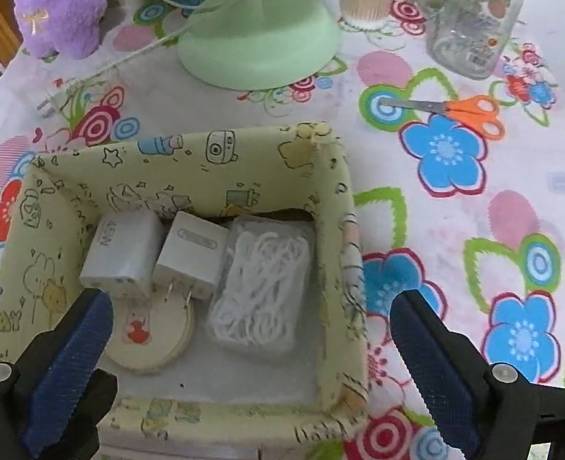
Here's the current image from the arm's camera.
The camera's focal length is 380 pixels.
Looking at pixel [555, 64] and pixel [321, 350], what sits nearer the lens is pixel [321, 350].
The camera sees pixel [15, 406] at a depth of 6.0 cm.
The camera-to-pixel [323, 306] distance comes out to 21.1 cm.
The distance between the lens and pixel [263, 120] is 32.3 cm.
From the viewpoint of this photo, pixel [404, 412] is 22.7 cm away.
